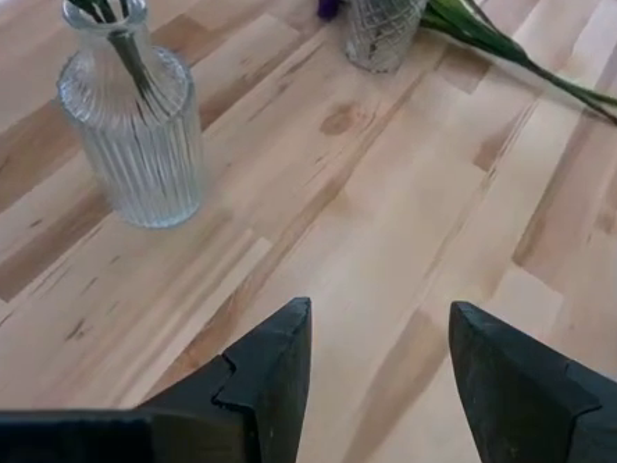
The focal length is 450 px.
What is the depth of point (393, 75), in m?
0.361
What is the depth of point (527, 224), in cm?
32.2
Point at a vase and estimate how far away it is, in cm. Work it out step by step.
Location: (125, 86)
Edges: (79, 132), (191, 79)
Span in pixels = √((191 − 79)² + (132 − 79)²) = 124 px
Physical span ≈ 5.5 cm
Distance = focal length × physical span ÷ span in pixels = 450 × 5.5 ÷ 124 = 20.0 cm
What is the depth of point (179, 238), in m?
0.265
